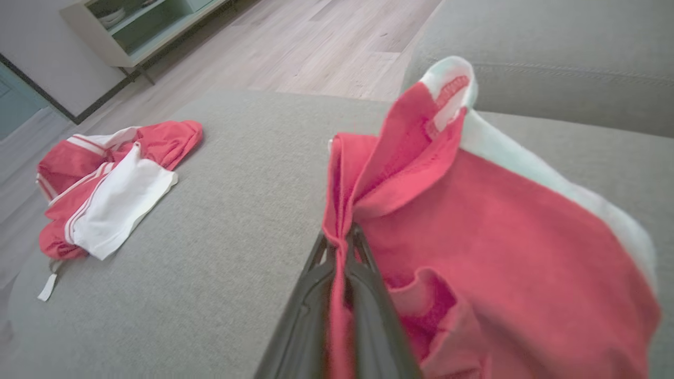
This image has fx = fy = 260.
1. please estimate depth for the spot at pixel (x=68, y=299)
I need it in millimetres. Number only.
282
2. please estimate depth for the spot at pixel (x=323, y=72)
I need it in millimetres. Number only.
1155
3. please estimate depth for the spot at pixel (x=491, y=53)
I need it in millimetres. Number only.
372
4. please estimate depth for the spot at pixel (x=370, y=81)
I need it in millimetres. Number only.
1024
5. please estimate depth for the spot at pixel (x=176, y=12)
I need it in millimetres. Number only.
1723
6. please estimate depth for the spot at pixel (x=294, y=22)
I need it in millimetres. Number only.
1595
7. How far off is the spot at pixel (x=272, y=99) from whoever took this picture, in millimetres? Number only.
398
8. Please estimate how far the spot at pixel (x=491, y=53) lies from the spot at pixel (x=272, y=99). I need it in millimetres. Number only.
332
